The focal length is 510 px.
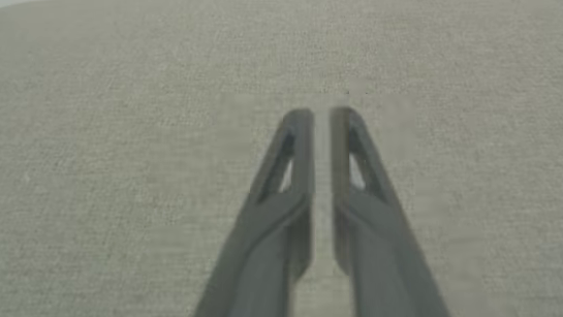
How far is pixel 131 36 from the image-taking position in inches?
16.17

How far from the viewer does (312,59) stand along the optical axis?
355 millimetres

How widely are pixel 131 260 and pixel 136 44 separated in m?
0.206

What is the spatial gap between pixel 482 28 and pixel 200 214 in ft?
0.838

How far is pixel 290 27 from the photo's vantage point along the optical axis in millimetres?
397

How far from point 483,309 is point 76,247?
7.23 inches

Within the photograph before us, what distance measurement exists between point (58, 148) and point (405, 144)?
198mm

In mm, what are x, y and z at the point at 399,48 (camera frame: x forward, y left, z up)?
(355, -84, 80)

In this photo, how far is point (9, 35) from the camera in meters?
0.447

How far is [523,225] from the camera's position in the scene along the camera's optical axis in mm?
234

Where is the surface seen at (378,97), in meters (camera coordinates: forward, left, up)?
(0.312, -0.060, 0.038)

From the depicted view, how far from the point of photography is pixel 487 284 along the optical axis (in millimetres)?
217

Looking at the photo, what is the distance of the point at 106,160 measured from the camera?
297mm

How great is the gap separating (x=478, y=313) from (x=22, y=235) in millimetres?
213

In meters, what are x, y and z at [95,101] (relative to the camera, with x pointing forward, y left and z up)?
(0.341, 0.119, 0.038)

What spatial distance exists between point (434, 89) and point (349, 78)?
0.184 ft

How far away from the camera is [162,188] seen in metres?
0.275

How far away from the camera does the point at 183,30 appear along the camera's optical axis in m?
0.411
